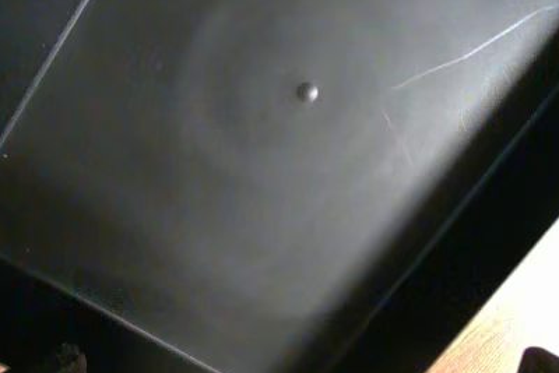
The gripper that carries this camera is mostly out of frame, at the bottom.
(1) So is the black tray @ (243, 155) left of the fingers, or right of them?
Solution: left
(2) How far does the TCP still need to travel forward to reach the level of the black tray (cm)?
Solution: 10.2 centimeters
